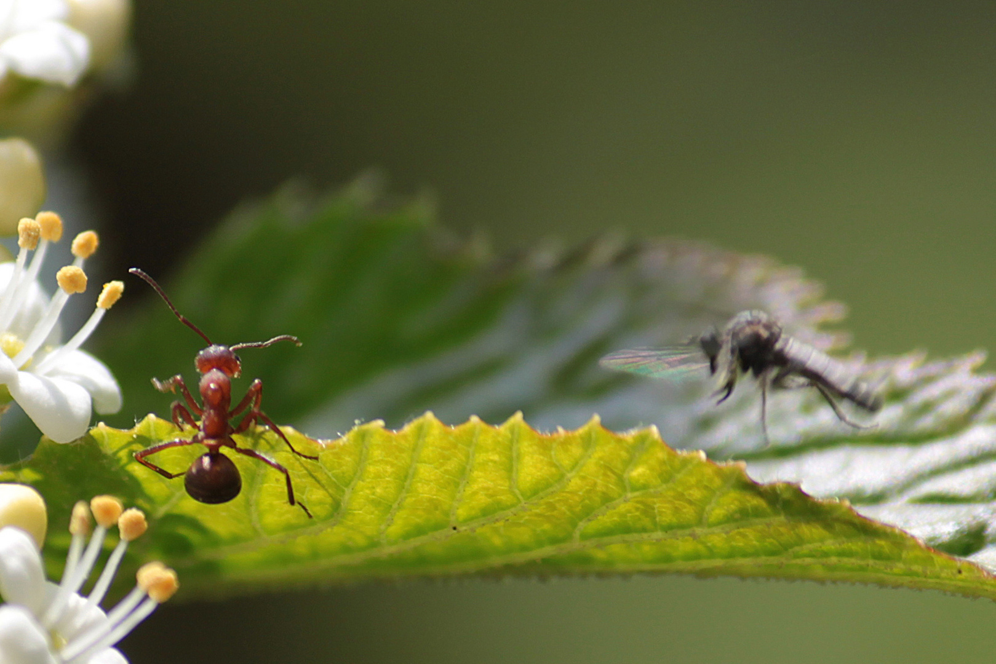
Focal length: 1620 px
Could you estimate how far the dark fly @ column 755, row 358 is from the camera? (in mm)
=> 69 mm.
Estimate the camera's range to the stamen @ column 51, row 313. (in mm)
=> 63 mm.
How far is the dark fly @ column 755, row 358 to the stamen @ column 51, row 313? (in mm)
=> 29 mm.
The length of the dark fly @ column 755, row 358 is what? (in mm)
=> 12 mm.
